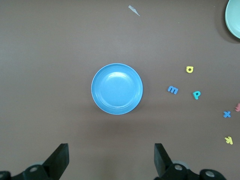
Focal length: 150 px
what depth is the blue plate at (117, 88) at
0.572 m

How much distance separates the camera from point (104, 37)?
0.558 m

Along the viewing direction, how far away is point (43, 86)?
0.590 m

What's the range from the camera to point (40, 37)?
0.566 m

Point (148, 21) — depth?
0.545 m

